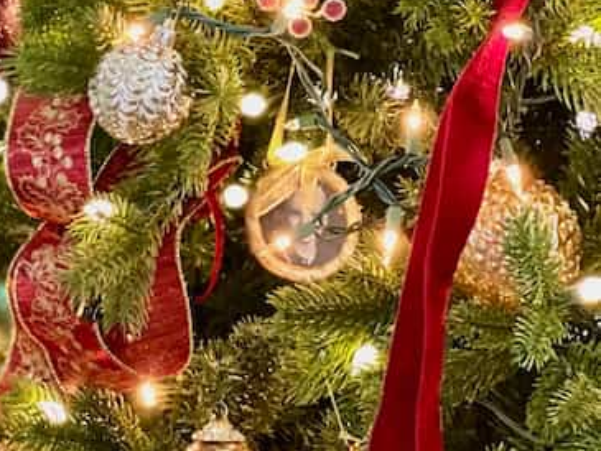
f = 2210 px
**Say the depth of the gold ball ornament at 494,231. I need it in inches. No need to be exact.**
Around 52 inches.

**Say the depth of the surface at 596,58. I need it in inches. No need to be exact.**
Around 52 inches.

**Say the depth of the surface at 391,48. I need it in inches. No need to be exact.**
Around 57 inches.

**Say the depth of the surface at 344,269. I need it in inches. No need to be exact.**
Around 55 inches.

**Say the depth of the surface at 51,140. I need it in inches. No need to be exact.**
Around 56 inches.

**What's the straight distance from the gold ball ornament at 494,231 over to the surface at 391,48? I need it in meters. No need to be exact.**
My estimate is 0.18 meters.

